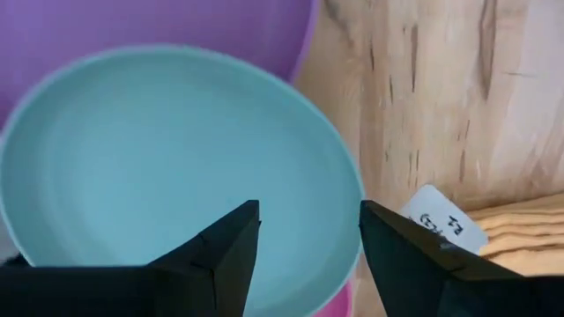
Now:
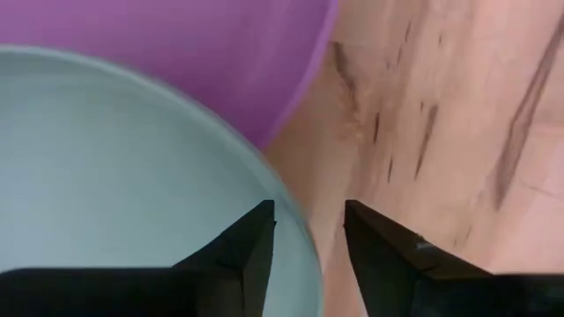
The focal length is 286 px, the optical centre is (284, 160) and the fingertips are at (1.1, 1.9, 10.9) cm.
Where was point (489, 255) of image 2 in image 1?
[490, 143]
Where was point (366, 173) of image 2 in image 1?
[372, 98]
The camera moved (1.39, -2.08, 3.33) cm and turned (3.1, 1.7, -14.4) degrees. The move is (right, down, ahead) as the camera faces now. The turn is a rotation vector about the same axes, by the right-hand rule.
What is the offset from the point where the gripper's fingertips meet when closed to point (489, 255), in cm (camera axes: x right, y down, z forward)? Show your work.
Match in image 1: (490, 143)
Lens distortion: small
Without the rotation = (490, 143) rotated by (-3.1, -1.7, 14.4) degrees = (474, 208)
Parallax in y = 208 - 255 = -47 px
Pixels from centre = 208 - 160 = 48 px
Depth = (focal length × move down - pixels from centre × move ahead) / parallax = (286 × (-2.08) - 48 × 3.33) / (-47) = (-594.88 - 159.84) / (-47) = -754.72 / (-47) = 16.1 cm
Right of the camera ≈ 11.7 cm
Down from the camera ≈ 5.5 cm
Offset = (right, down, depth) - fingertips = (11.7, 5.5, 16.1) - (1.1, 1.9, 10.9) = (10.6, 3.6, 5.2) cm
Between the fingers? no
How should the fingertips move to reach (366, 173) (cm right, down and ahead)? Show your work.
Match in image 1: (372, 98)
Lens distortion: small
Without the rotation = (372, 98) rotated by (-3.1, -1.7, 14.4) degrees = (373, 137)
Parallax in y = 137 - 173 = -36 px
Pixels from centre = 137 - 160 = -23 px
Depth = (focal length × move down - pixels from centre × move ahead) / parallax = (286 × (-2.08) - (-23) × 3.33) / (-36) = (-594.88 - (-76.59)) / (-36) = -518.29 / (-36) = 14.4 cm
Right of the camera = (x - centre x) × depth / focal length = (366 - 284) × 14.4 / 286 = 4.1 cm
Down from the camera = (y - centre y) × depth / focal length = (173 - 160) × 14.4 / 286 = 0.7 cm
Offset = (right, down, depth) - fingertips = (4.1, 0.7, 14.4) - (1.1, 1.9, 10.9) = (3.0, -1.2, 3.5) cm
Between the fingers? no
